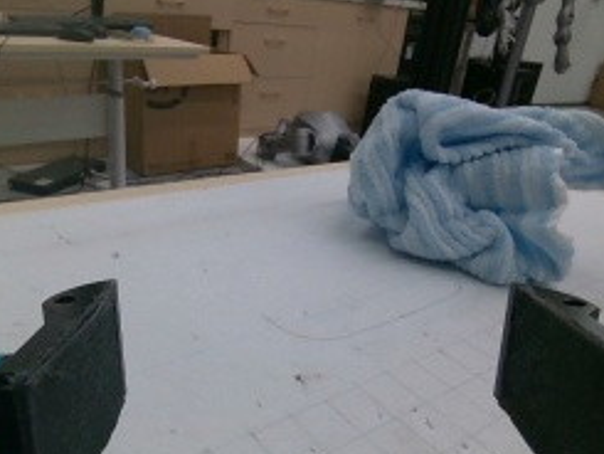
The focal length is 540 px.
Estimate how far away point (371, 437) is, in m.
0.22
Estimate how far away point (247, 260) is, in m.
0.35
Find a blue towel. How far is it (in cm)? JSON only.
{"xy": [467, 169], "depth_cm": 35.5}
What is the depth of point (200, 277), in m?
0.32
